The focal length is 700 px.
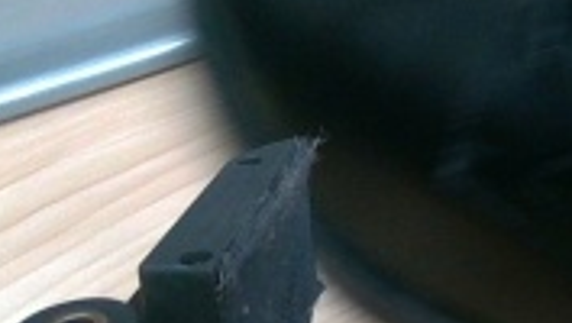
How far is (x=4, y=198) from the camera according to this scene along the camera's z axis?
22.7 centimetres

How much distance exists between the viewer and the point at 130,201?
224 mm

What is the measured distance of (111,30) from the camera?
26.4cm

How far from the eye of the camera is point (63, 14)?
270 millimetres

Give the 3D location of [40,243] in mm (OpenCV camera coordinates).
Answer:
(-67, 23, 218)

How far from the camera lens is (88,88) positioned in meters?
0.250

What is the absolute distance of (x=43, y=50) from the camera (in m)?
0.259

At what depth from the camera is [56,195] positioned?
227 mm

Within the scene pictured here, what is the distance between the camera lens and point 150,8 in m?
0.270

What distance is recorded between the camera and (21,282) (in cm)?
21.1

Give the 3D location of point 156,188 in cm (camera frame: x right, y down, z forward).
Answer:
(-3.7, 0.8, 22.7)
